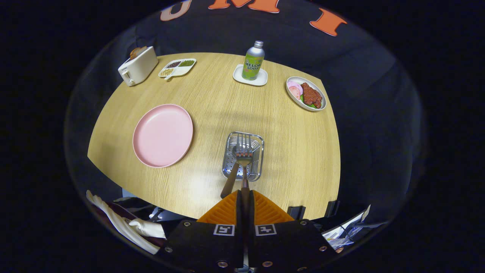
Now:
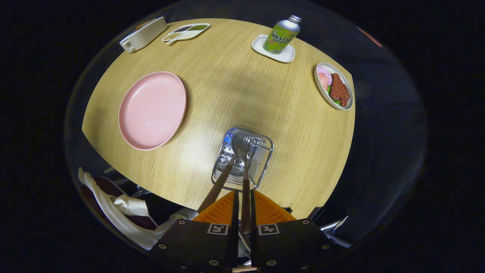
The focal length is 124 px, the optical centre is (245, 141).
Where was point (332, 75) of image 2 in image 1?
[302, 85]
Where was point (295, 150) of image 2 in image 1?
[288, 152]
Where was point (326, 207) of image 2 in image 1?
[340, 200]
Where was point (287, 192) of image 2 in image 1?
[293, 190]
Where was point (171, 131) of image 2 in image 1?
[182, 151]
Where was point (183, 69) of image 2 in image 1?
[184, 103]
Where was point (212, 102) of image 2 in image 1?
[212, 126]
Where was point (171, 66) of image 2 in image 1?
[173, 100]
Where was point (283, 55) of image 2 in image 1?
[259, 79]
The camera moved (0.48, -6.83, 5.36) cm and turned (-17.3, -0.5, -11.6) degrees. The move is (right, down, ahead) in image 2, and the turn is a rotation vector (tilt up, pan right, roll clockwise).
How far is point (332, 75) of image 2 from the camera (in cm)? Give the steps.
Match in image 1: (302, 85)
Lens distortion: too large to triangulate
Depth by eye: about 28.0 cm
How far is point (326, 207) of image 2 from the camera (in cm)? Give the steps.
Match in image 1: (340, 200)
Lens distortion: too large to triangulate
Depth by eye: about 31.9 cm
